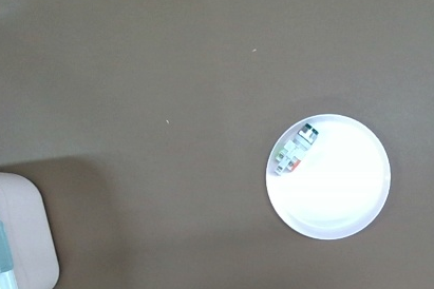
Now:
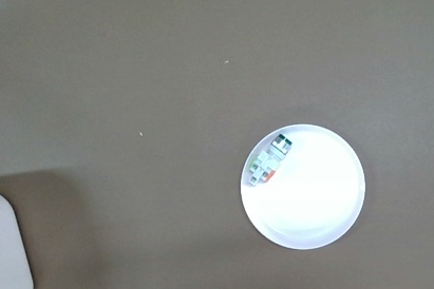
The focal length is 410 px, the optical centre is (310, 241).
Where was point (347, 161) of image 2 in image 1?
[373, 152]
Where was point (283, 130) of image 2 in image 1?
[310, 119]
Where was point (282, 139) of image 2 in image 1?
[309, 129]
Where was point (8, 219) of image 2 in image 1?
[36, 204]
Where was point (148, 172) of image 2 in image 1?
[174, 160]
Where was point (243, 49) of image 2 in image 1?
[271, 37]
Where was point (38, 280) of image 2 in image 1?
[64, 264]
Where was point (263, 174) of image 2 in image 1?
[289, 164]
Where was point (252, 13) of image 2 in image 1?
[281, 1]
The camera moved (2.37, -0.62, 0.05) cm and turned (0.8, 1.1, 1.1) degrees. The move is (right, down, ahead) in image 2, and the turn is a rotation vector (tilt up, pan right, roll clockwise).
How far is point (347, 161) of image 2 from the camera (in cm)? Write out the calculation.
In image 1: (373, 152)
Lens distortion: small
Without the rotation = (373, 152) rotated by (-0.8, -1.1, -1.1) degrees = (363, 157)
Shift in x = 363 - 347 = 16 px
Pixels from centre = 363 - 310 = 53 px
Depth = (focal length * move right - pixels from centre * move ahead) / shift = (410 * 2.37 - 53 * 0.05) / 16 = (971.7 - 2.65) / 16 = 969.05 / 16 = 60.6 cm
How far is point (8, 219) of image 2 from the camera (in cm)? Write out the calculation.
In image 1: (36, 204)
Lens distortion: small
Without the rotation = (36, 204) rotated by (-0.8, -1.1, -1.1) degrees = (24, 215)
Shift in x = 24 - 8 = 16 px
Pixels from centre = 24 - 310 = -286 px
Depth = (focal length * move right - pixels from centre * move ahead) / shift = (410 * 2.37 - (-286) * 0.05) / 16 = (971.7 - (-14.3)) / 16 = 986 / 16 = 61.6 cm
